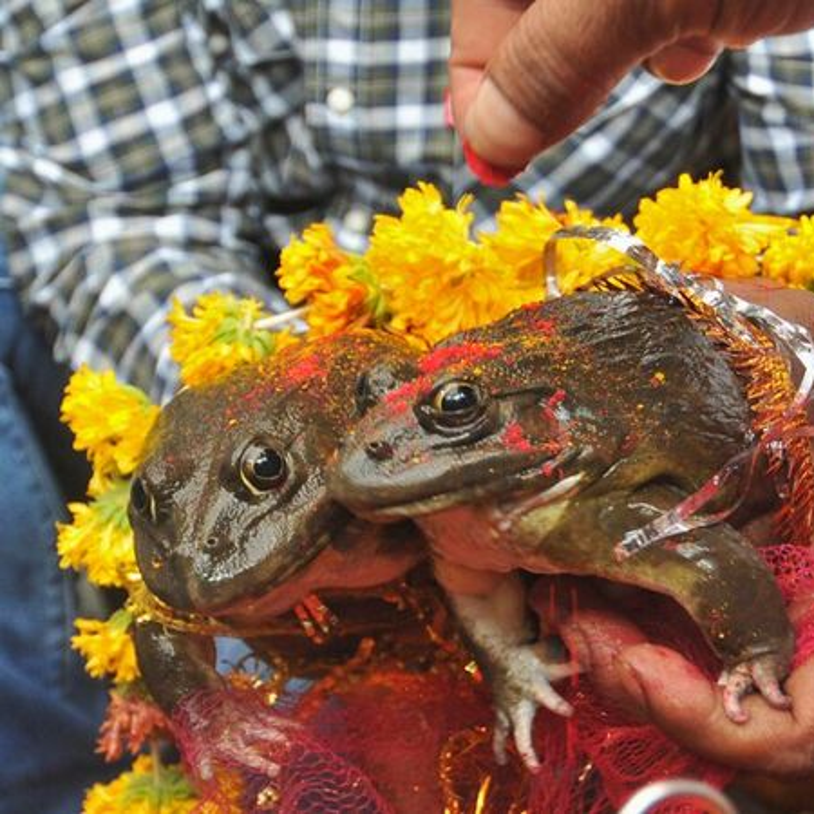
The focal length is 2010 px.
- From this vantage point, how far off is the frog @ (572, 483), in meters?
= 0.395
